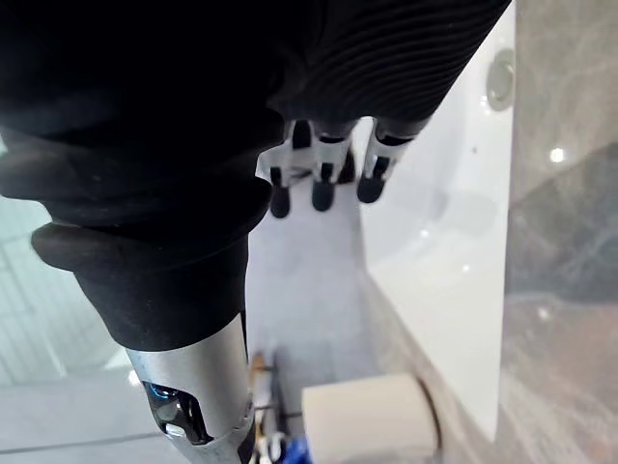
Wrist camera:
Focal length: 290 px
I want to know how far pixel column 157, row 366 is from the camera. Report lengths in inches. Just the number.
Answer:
2.6
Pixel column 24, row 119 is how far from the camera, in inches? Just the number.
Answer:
1.6
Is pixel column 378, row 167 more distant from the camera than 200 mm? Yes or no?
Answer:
No.
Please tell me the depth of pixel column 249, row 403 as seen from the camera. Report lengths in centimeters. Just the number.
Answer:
8.8
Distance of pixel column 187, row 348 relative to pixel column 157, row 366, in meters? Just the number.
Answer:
0.009
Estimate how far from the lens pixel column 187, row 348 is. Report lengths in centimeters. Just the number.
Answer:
6.4
